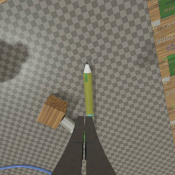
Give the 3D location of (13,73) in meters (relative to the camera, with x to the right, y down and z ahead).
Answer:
(-0.123, -0.023, 0.237)

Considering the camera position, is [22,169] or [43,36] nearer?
[43,36]

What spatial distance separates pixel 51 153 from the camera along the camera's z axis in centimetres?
30.5

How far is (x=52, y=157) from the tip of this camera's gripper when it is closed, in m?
0.239

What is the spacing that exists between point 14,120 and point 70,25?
203 mm

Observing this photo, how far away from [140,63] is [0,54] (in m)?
0.225

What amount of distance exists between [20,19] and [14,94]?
12.4 centimetres

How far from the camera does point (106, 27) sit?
0.208 meters

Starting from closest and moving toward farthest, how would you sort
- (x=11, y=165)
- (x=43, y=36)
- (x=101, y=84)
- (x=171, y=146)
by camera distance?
1. (x=43, y=36)
2. (x=101, y=84)
3. (x=171, y=146)
4. (x=11, y=165)

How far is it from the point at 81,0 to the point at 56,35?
61 millimetres

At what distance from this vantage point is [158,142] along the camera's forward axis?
0.950 ft

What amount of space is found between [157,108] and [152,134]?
0.188 feet

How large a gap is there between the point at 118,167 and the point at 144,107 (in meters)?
0.159

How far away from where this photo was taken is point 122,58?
0.741ft

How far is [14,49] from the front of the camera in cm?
22.2

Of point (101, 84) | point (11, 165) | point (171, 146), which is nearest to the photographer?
point (101, 84)

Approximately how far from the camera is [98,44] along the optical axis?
0.218 meters

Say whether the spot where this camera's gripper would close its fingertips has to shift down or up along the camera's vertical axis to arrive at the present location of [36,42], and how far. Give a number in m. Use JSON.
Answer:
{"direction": "up", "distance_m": 0.101}

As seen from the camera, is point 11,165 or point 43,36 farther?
point 11,165

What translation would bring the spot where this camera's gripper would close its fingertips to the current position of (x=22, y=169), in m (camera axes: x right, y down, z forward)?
(-0.146, 0.156, 0.206)

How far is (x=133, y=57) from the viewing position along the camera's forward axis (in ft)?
0.738

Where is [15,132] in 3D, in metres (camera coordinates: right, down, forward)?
(-0.145, 0.090, 0.284)

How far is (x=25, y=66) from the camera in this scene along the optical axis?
0.762 feet

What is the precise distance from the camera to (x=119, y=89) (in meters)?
0.246

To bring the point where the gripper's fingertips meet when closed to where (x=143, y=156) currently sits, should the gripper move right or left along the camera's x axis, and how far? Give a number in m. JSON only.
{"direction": "right", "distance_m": 0.123}

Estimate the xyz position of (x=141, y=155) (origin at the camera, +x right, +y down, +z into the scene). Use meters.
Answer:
(0.116, 0.146, 0.304)
